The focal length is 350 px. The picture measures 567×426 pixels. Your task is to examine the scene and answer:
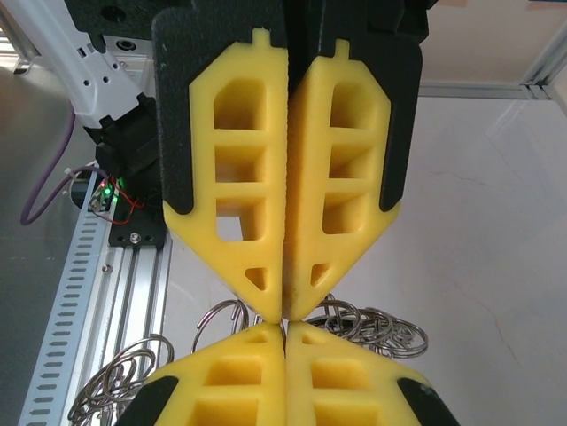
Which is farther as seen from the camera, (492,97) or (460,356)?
(492,97)

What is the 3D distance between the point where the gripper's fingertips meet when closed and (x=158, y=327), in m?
0.356

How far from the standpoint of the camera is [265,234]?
0.078 metres

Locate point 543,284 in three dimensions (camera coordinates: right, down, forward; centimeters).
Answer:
(35.6, 9.7, 46.9)

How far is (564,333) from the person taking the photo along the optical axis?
0.436 m

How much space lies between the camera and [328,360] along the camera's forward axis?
0.071 meters

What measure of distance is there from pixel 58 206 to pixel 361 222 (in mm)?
509

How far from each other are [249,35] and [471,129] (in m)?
0.661

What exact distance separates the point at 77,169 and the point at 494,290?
0.602 metres

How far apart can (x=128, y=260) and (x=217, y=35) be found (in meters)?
0.429

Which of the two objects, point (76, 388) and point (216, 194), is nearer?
point (216, 194)

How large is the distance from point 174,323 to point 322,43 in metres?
0.396

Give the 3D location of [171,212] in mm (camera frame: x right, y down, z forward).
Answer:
(-23, 0, 72)

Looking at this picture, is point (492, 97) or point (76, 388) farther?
point (492, 97)

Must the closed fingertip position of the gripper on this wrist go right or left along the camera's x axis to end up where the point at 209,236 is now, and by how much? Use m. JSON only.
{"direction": "left", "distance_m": 0.017}

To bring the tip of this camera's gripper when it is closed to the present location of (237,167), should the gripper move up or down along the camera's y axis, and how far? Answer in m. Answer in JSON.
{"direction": "up", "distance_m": 0.044}

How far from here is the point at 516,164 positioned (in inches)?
22.92

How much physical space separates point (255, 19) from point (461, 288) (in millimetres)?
477

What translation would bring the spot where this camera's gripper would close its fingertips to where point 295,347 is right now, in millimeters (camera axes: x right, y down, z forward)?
(2, -5, -19)

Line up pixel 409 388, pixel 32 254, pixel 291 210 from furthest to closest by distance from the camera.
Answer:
pixel 32 254 > pixel 291 210 > pixel 409 388

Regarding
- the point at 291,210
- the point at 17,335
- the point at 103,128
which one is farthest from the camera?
the point at 17,335

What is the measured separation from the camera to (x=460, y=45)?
68.5 centimetres

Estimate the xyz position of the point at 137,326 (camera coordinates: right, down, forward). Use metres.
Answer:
(-0.168, 0.132, 0.403)

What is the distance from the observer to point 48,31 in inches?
12.05

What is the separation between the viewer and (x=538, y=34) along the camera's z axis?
674mm

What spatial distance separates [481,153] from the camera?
0.590 m

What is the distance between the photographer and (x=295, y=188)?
0.084 metres
